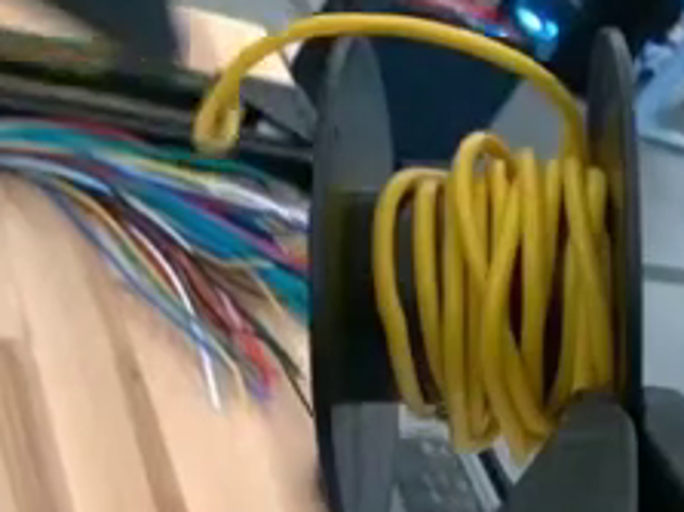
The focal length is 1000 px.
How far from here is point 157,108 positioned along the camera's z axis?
0.590 metres

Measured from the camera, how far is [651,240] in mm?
2826

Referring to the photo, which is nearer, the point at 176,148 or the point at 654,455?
the point at 654,455

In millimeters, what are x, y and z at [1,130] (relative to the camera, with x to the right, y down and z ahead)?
(-157, -59, 508)

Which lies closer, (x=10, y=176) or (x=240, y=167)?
(x=10, y=176)

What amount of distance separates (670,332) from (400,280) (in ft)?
8.197

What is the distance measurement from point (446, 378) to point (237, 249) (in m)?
0.424

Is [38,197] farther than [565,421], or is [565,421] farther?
[38,197]

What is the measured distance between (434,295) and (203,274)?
1.338ft

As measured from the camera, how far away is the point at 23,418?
41.8 centimetres

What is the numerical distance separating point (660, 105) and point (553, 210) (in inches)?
138.72

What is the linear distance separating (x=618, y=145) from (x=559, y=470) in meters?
0.047

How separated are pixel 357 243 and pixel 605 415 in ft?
0.151

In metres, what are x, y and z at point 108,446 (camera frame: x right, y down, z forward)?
(-0.092, 0.077, 0.427)

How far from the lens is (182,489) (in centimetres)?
42.6

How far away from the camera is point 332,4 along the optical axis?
81.69 inches

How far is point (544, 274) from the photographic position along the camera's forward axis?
115 mm

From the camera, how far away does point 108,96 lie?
0.578 meters

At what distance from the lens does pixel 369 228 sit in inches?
5.03

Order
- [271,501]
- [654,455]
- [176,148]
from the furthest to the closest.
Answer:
1. [176,148]
2. [271,501]
3. [654,455]

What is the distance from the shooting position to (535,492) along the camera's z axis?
75 mm

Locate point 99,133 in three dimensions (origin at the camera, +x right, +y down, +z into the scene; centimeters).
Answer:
(-12.0, -6.3, 54.1)

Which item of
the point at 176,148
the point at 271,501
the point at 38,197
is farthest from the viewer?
the point at 176,148
